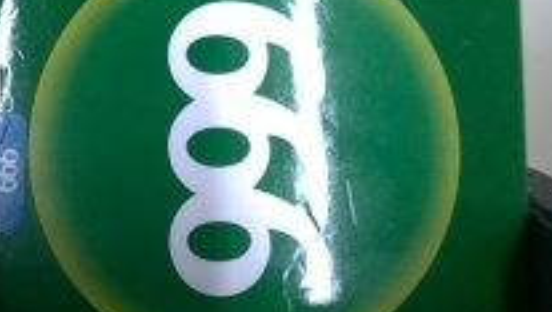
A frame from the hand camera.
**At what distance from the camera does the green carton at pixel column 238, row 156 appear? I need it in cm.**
7.6 cm

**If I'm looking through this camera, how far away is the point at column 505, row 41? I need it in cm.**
8.4 cm

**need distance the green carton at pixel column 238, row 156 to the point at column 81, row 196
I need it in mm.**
21 mm

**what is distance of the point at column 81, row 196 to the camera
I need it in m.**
0.073 m

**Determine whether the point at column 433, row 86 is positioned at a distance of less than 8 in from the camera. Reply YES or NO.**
YES

